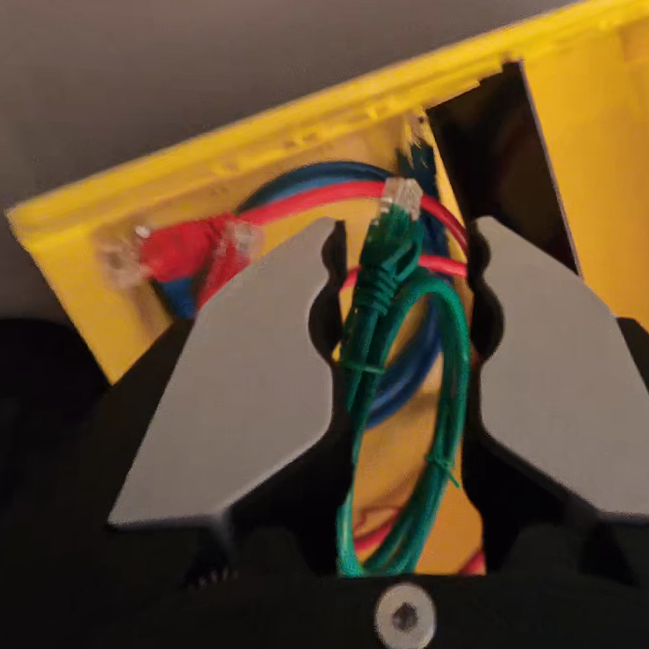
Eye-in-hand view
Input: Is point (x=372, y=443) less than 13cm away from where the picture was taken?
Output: No
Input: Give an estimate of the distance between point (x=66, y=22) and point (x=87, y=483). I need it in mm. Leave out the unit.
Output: 180
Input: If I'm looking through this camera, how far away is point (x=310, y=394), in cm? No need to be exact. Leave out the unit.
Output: 8
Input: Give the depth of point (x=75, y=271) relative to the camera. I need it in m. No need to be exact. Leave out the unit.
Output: 0.16
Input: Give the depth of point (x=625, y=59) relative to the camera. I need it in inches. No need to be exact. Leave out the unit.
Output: 9
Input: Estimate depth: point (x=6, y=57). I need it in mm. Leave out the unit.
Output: 188
